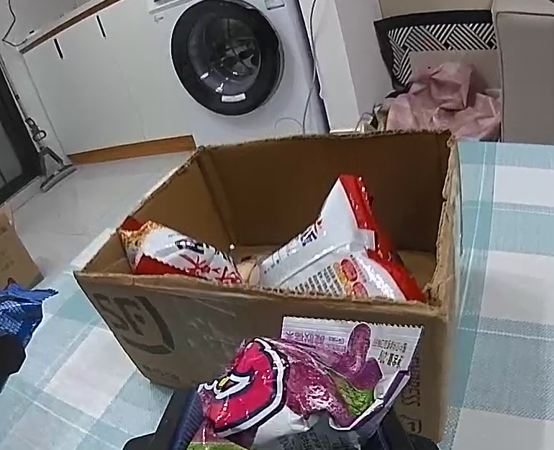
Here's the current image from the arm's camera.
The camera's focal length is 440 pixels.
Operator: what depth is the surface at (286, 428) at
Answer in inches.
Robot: 3.3 inches
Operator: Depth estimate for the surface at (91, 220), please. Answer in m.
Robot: 1.787 meters
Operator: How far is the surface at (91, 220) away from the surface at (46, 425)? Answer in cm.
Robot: 164.5 centimeters
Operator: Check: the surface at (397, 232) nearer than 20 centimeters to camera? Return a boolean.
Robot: false
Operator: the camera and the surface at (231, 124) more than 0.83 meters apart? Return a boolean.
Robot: true
